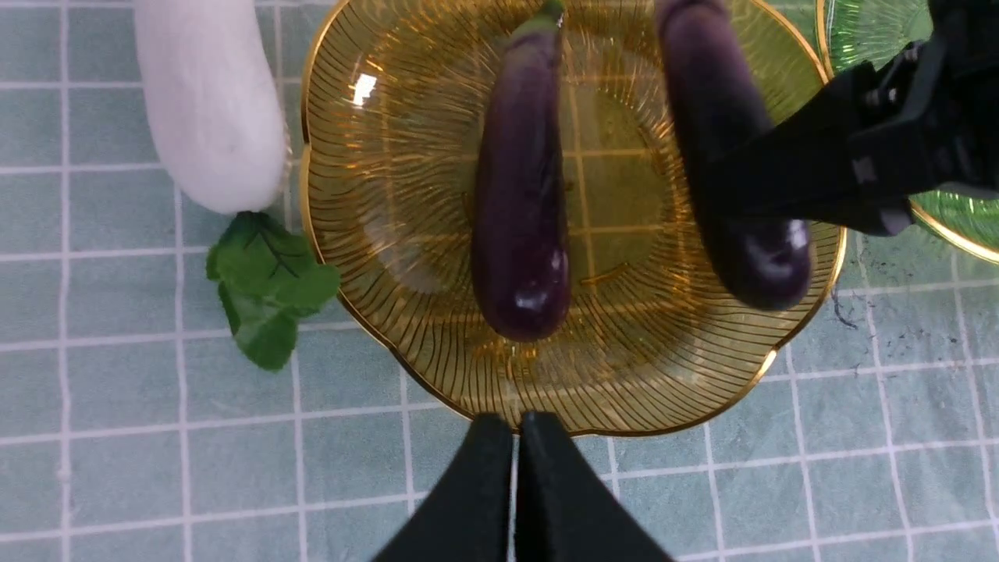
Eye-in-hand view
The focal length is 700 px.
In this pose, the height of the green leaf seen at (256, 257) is 0.048 meters.
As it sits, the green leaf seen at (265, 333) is 0.037 meters tall.
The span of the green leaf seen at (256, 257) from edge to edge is 0.032 meters.
